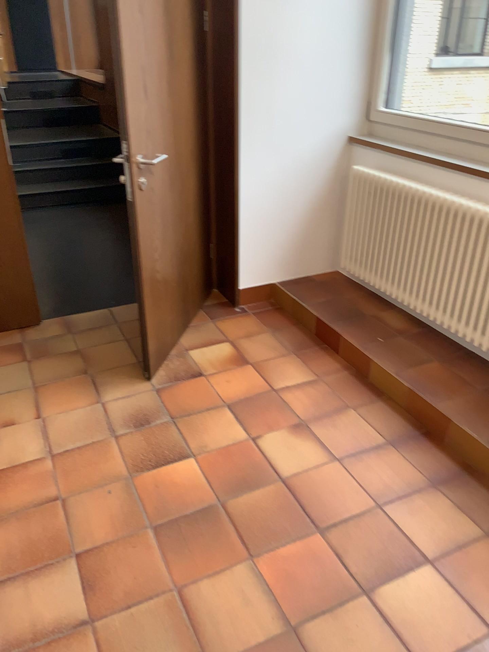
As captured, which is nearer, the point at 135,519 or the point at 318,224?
the point at 135,519

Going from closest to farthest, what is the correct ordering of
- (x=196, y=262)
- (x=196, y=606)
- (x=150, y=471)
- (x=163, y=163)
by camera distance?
(x=196, y=606) < (x=150, y=471) < (x=163, y=163) < (x=196, y=262)

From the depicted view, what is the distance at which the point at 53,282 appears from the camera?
351cm

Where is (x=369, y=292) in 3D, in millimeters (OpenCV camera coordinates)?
(726, -150, 3125)

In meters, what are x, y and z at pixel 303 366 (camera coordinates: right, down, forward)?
(0.30, 0.24, 2.71)

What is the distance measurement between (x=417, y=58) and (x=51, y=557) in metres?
3.04

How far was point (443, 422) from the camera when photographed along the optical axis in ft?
7.07

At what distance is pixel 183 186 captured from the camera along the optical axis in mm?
2777

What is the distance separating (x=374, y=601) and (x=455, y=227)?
157cm

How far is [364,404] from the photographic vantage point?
2.43m

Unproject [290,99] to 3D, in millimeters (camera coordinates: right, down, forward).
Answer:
(248, -1161, 2865)

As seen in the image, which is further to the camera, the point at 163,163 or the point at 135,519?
the point at 163,163

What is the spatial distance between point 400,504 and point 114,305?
2.06 meters

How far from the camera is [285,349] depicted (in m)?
2.86

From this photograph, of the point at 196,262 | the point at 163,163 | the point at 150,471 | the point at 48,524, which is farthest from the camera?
the point at 196,262

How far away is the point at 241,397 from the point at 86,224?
2.83 metres

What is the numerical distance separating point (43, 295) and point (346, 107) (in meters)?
2.03

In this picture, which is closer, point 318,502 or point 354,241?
point 318,502

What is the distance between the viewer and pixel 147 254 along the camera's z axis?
7.79 ft

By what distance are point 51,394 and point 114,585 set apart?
108 centimetres

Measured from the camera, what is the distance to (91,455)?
210cm

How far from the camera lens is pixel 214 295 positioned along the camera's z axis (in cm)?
331

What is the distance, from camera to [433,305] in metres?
2.61
